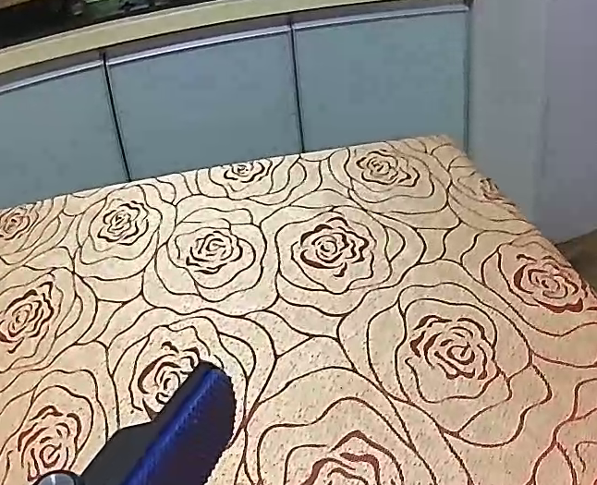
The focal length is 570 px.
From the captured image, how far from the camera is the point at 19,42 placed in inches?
37.94

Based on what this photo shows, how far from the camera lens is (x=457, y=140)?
1.235 m

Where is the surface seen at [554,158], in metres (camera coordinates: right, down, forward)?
(0.479, -0.160, 0.994)

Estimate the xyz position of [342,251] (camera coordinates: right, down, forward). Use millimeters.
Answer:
(34, 7, 442)

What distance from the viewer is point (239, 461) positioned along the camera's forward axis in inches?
11.41

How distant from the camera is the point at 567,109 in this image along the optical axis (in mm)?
942

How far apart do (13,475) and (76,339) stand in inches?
4.75

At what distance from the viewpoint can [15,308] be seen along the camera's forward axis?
434mm

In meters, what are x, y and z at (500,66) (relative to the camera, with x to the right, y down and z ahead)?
(0.387, -0.350, 1.033)

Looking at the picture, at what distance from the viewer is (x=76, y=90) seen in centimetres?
99.5

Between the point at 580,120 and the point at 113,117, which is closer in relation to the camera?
the point at 580,120

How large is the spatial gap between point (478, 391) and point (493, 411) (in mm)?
17

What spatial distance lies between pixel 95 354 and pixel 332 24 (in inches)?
33.58

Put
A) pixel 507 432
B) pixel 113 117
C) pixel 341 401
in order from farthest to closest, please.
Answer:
pixel 113 117 → pixel 341 401 → pixel 507 432

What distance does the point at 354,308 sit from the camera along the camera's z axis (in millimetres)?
384

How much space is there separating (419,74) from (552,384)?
95.0 centimetres

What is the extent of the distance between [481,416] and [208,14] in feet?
2.973

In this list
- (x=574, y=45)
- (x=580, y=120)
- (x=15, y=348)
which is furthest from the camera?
(x=580, y=120)

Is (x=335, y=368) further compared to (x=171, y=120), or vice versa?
(x=171, y=120)

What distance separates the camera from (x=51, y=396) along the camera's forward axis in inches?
13.64

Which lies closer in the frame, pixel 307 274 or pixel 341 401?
pixel 341 401

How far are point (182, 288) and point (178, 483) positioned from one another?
1.125 feet

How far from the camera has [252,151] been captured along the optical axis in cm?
113.9
